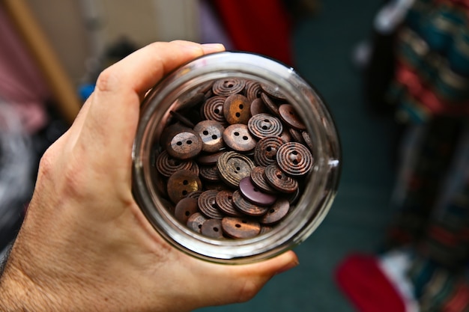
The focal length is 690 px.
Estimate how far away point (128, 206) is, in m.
0.28
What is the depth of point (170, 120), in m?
0.31
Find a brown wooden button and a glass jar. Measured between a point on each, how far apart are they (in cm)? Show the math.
Brown wooden button: at (240, 227), depth ≈ 28.9 cm
Glass jar: at (180, 98), depth ≈ 29.8 cm
Offset in the image plane ≈ 6.1 cm
Depth offset = 29.8 − 28.9 = 0.9 cm
Total distance = √(offset in the image plane² + depth offset²) = √(6.1² + 0.9²) = 6.2 cm
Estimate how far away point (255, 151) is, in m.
0.30
